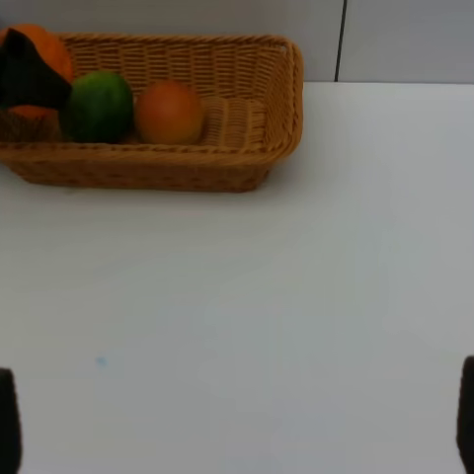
The side-to-side move that centers the gripper on the light tan basket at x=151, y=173 is 2 inches to the left.
Along where the gripper points, the separation between its tips and the light tan basket is 16 inches.
